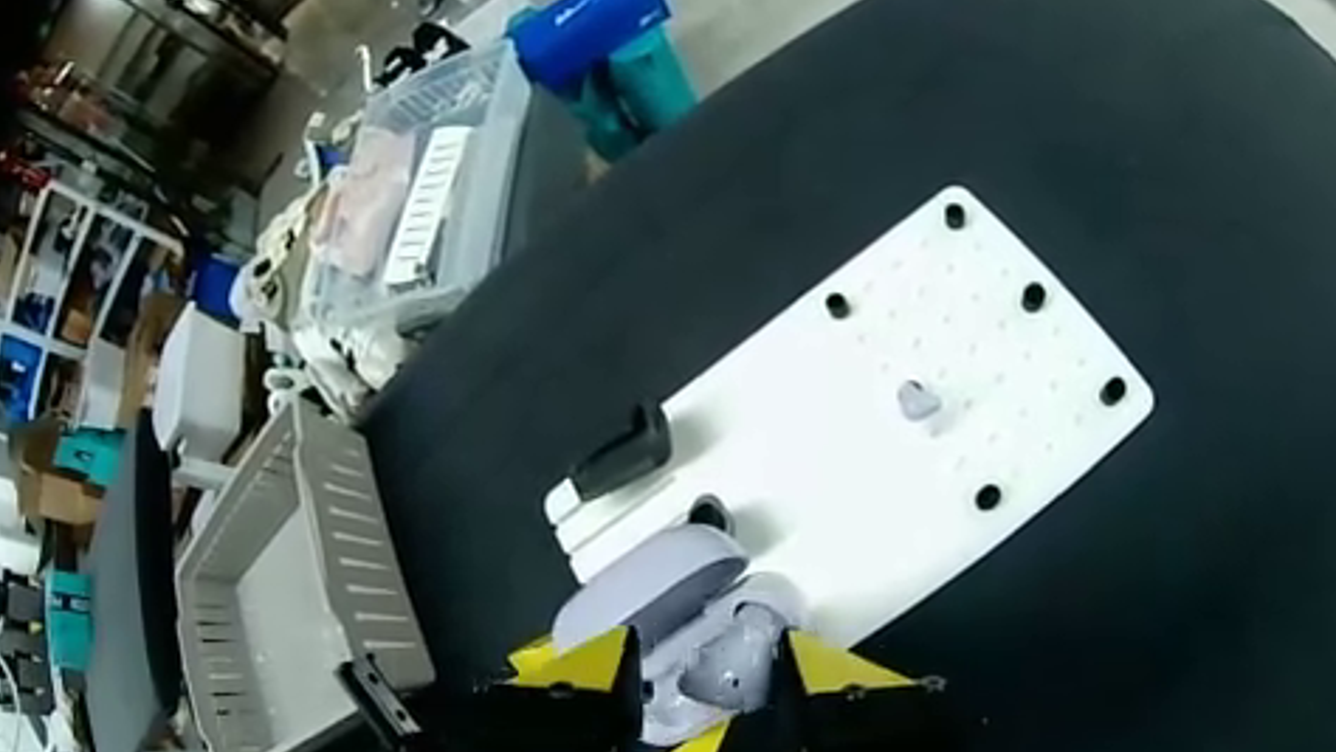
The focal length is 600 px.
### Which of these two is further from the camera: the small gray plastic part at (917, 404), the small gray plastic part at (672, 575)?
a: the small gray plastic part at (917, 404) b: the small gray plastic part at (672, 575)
a: the small gray plastic part at (917, 404)

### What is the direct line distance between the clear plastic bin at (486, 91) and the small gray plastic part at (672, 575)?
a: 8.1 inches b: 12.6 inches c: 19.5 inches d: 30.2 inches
d: 30.2 inches

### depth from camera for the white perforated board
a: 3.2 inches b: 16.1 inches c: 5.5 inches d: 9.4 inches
d: 9.4 inches

